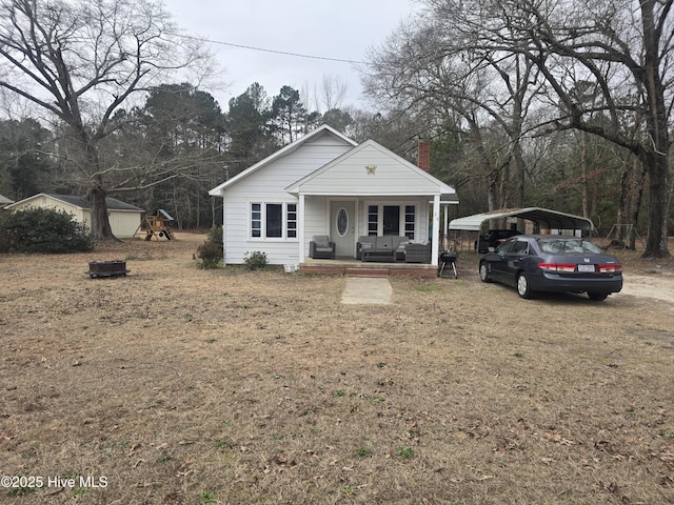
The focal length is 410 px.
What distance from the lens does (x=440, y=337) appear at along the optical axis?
19.9 feet

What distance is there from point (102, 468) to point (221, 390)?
4.45 ft

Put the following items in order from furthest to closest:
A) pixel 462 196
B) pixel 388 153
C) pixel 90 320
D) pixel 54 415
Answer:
pixel 462 196 > pixel 388 153 > pixel 90 320 > pixel 54 415

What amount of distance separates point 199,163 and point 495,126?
62.1 ft

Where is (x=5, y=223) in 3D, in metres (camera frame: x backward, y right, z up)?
(-18.55, -15.03, 1.31)

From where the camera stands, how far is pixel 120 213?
117 ft

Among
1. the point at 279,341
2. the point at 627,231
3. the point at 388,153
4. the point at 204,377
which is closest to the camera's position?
the point at 204,377

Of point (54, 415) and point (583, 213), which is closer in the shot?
point (54, 415)

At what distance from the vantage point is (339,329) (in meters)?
6.39

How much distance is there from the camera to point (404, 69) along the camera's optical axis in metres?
16.8

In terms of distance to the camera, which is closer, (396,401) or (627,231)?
(396,401)

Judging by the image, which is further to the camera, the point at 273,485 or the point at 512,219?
the point at 512,219

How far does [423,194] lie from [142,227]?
28936 millimetres

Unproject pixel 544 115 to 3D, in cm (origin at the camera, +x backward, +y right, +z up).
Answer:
(-2339, 1191, 787)

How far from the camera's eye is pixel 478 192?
130ft

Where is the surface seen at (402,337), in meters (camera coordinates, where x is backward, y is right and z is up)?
(-6.04, 0.97, -1.25)

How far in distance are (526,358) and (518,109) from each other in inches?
866

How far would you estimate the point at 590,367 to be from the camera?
15.8 ft

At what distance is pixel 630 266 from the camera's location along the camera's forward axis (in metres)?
15.9

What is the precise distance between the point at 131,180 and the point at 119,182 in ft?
6.36

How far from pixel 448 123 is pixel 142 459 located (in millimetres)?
25646

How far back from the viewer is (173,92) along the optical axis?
26.0 meters

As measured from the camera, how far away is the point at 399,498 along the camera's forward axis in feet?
8.11
